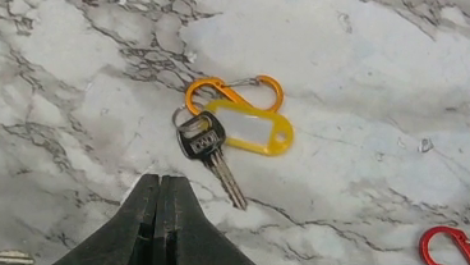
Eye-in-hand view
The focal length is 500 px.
Which way in the image should the yellow tag near x=263, y=132 be dragged so it ends up nearer the red clip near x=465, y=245, right or left?
Answer:
Right.
To list the yellow tag near x=263, y=132 ahead of the red clip when naming things across the image from one edge to the other, which edge, right or left, do you begin at?
Answer:
Left.
